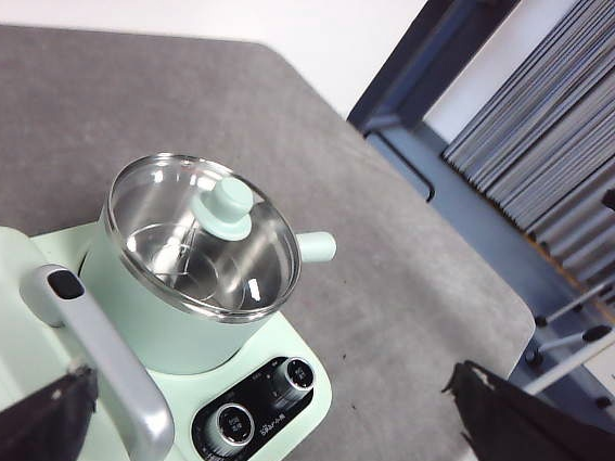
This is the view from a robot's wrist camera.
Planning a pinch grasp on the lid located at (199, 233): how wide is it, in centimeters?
10.4cm.
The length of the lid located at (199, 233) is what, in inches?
6.0in.
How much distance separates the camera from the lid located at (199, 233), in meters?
0.384m.
